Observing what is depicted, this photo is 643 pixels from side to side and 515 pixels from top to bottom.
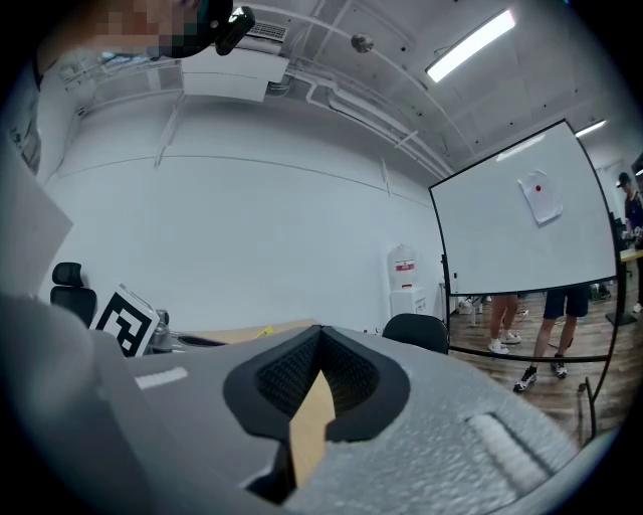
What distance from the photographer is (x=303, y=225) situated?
123.6cm

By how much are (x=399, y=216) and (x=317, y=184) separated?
1.157m

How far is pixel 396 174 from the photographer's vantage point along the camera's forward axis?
2005 millimetres

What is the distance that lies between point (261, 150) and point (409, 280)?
1887mm

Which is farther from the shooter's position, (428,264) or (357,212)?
(428,264)

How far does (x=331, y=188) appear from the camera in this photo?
1423 mm

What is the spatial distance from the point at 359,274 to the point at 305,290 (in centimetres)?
54.1

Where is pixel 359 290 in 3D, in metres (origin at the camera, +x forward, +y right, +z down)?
(1.370, 0.347, 0.338)

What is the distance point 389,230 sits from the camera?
5.546ft

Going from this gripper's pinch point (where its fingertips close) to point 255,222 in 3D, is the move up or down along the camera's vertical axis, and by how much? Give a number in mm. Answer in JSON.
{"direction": "up", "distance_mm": 286}

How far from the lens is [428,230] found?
2126 millimetres

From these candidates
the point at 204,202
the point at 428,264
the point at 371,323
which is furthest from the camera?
the point at 428,264

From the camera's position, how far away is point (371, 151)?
1.854 meters

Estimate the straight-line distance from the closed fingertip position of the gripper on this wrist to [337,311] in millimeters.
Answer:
1218

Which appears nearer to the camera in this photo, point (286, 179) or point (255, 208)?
point (255, 208)

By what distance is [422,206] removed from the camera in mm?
2170

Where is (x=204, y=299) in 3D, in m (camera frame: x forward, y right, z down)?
(0.838, -0.778, 0.301)

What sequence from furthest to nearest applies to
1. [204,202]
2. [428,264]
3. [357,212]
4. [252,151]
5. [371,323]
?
1. [428,264]
2. [357,212]
3. [371,323]
4. [252,151]
5. [204,202]

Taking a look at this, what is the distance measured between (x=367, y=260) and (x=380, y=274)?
8.88 inches

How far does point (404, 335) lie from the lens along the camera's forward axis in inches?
30.23

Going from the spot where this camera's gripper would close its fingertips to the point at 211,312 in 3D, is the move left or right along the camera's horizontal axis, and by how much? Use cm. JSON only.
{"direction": "left", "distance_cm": 72.6}

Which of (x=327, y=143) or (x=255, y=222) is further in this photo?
(x=327, y=143)

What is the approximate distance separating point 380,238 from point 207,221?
1.605 m

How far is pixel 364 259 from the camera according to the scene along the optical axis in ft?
4.763

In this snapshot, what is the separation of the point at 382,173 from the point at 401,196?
0.426 metres

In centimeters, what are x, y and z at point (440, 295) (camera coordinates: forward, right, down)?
(204.5, 191.6, 66.8)

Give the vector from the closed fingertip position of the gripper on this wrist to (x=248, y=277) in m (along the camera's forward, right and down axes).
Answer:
(0.886, -0.503, 0.109)
